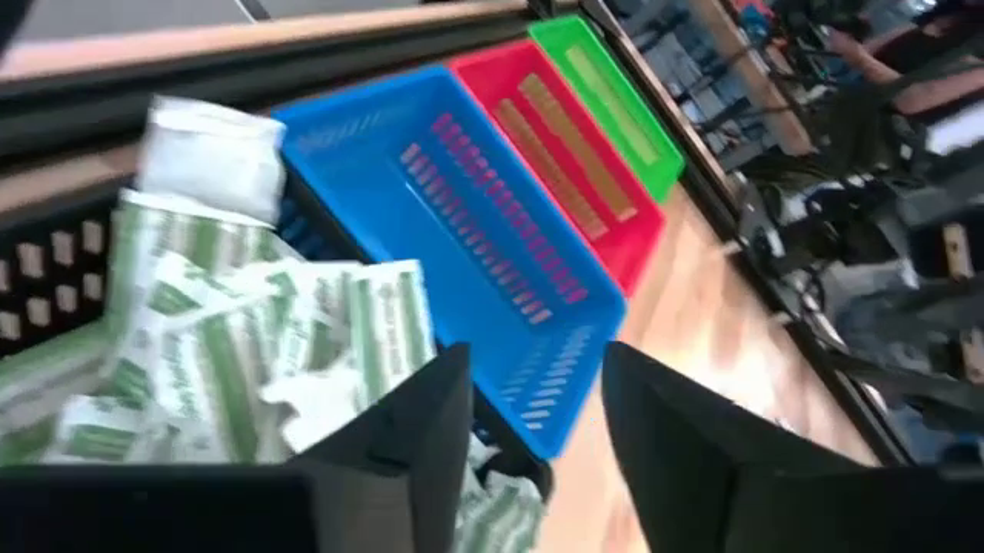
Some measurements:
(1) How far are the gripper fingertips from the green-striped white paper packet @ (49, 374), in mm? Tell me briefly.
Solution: About 121 mm straight-line.
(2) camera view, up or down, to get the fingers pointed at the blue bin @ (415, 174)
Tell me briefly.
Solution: That's a move up.
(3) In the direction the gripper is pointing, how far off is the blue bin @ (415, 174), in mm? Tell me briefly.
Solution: Still 172 mm.
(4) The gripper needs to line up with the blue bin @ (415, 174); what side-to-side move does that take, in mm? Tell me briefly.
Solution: That's 53 mm to the left.
